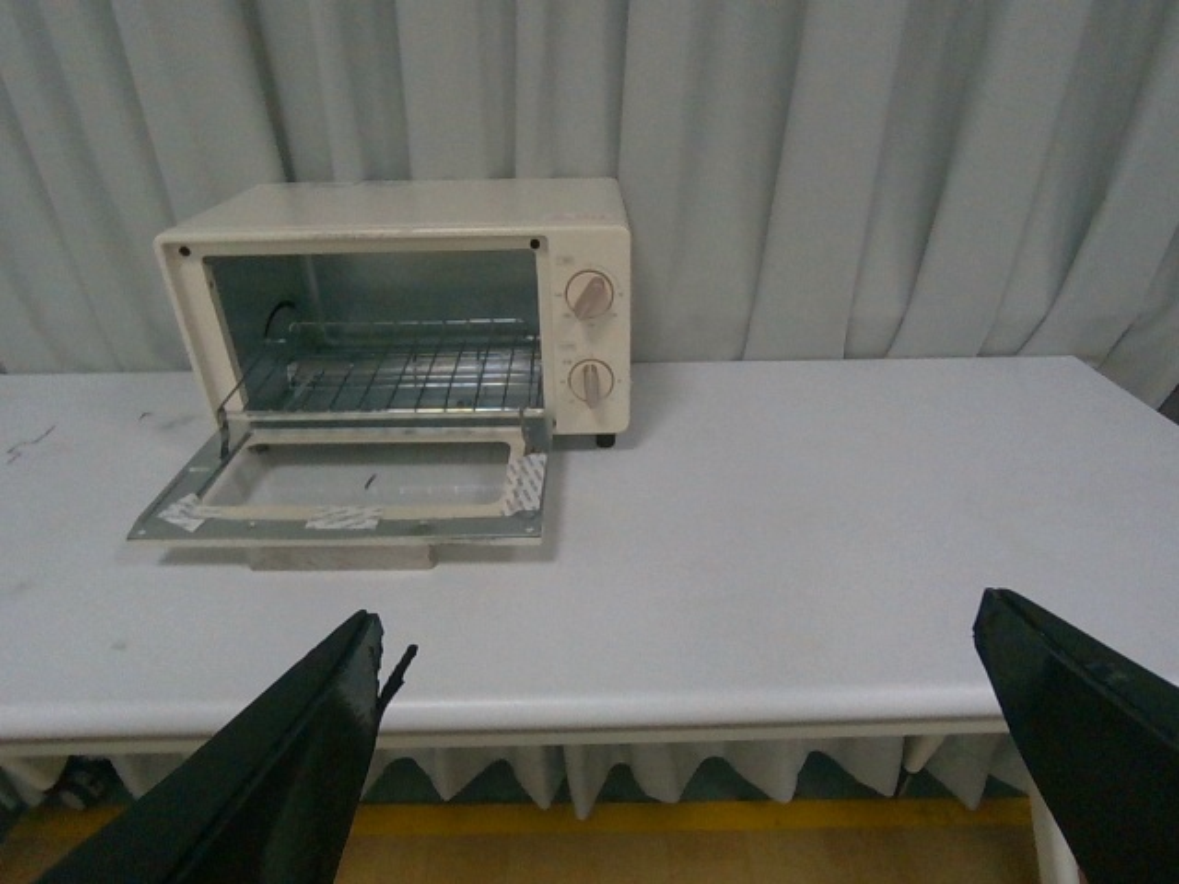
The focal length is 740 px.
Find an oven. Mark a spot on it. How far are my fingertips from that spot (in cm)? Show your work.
Where the fingertips would meet: pixel (648, 615), depth ≈ 10.0 cm
Oven: pixel (395, 339), depth ≈ 76.9 cm
Forward = object depth − fingertip depth = 76.9 − 10.0 = 66.9 cm
Right of the fingertips ≈ -21.3 cm
Down from the fingertips ≈ -13.9 cm
Total distance = √(forward² + right² + down²) = √(66.9² + (-21.3)² + (-13.9)²) = 71.6 cm
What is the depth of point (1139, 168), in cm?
69.1
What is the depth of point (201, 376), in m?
0.590
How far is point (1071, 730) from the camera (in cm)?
8.3
